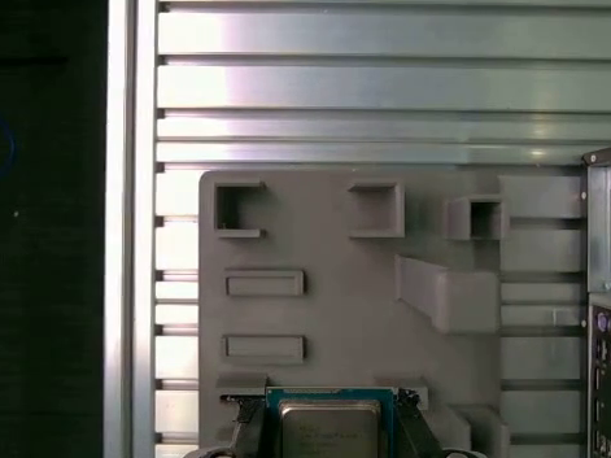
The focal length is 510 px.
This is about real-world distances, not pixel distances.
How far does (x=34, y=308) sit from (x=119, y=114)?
1.017 m

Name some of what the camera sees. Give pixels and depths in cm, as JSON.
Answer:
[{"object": "cpu", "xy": [330, 457], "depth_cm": 14.4}, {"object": "grey fixture tray", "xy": [337, 277], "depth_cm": 37.1}]

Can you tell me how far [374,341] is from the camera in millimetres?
372

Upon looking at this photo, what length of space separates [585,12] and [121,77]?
0.350 metres

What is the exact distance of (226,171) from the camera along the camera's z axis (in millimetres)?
371

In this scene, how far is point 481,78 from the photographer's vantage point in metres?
0.379

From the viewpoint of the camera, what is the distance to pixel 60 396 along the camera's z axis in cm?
120.8

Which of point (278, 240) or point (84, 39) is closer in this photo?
point (278, 240)

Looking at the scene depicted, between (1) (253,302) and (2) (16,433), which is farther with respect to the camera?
(2) (16,433)

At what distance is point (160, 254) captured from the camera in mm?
377

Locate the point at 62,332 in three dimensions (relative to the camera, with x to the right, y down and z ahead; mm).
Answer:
(-576, 246, 1210)

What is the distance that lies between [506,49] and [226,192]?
0.233 metres

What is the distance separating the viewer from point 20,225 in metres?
1.211

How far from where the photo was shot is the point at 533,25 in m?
0.380

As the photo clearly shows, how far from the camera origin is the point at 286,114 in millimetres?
378

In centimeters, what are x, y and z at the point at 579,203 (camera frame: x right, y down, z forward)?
(20.3, -1.9, 38.0)

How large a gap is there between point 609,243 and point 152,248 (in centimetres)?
33.0

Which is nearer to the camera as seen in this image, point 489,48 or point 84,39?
point 489,48
